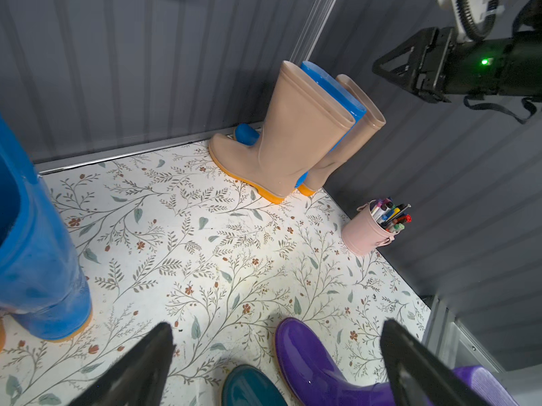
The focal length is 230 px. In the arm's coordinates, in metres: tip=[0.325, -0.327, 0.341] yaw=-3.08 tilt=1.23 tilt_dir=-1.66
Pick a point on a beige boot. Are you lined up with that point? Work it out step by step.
Beige boot: at (308, 121)
Spot straight below the gripper: (182, 393)
Gap right in the image ≈ 0.106 m
Gap up in the image ≈ 0.368 m
Image right, in the arm's axes = (cos(yaw), sin(yaw)) = (cos(-3.08), sin(-3.08)) = (-0.998, -0.062)
Image up, in the arm's axes = (-sin(yaw), cos(yaw)) = (0.062, -0.998)
Move = gap right × image right + gap up × image up = 0.106 × (-0.998, -0.062) + 0.368 × (0.062, -0.998) = (-0.083, -0.374) m
Goal = tip + move = (0.325, -0.327) + (-0.083, -0.374) = (0.242, -0.701) m
Distance to move = √((-0.083)² + (-0.374)²) = 0.383 m
Lined up (within 0.02 m)? 0.383 ≥ 0.02, so no
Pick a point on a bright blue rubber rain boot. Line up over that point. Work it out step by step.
Bright blue rubber rain boot: at (14, 264)
Spot straight below the gripper: (182, 393)
Gap right in the image ≈ -0.129 m
Gap up in the image ≈ 0.034 m
Image right, in the arm's axes = (cos(yaw), sin(yaw)) = (cos(-3.08), sin(-3.08)) = (-0.998, -0.062)
Image up, in the arm's axes = (-sin(yaw), cos(yaw)) = (0.062, -0.998)
Move = gap right × image right + gap up × image up = -0.129 × (-0.998, -0.062) + 0.034 × (0.062, -0.998) = (0.131, -0.026) m
Goal = tip + move = (0.325, -0.327) + (0.131, -0.026) = (0.456, -0.353) m
Distance to move = √(0.131² + (-0.026)²) = 0.134 m
Lined up to begin with (within 0.02 m)? 0.134 ≥ 0.02, so no
